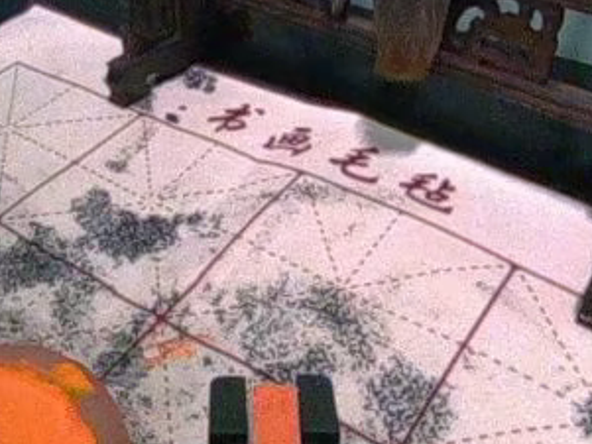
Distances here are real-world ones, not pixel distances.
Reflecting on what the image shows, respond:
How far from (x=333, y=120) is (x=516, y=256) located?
115 mm

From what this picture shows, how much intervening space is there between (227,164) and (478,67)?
0.399 feet

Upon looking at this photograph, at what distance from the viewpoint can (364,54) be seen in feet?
1.40

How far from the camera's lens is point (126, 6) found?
375 mm

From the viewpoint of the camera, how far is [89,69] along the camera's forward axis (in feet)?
1.40

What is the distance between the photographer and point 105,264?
1.036 ft

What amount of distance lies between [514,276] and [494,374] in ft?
0.16

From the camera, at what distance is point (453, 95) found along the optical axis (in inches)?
15.49

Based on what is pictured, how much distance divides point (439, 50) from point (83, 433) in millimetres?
201

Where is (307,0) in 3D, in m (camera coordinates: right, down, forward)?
(0.005, -0.101, 0.348)

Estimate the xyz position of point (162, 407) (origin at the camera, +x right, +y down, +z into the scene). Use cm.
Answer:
(-4.6, 6.3, 26.8)

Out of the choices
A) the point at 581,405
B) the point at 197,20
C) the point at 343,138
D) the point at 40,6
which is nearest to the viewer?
the point at 581,405

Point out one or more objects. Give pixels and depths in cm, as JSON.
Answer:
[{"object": "block", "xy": [274, 421], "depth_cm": 15.5}]

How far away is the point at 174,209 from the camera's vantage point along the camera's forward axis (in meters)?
0.34

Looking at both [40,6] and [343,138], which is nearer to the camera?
[343,138]

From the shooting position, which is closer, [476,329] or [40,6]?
[476,329]

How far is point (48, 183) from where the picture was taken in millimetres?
355

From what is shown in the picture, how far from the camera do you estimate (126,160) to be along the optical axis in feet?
1.20
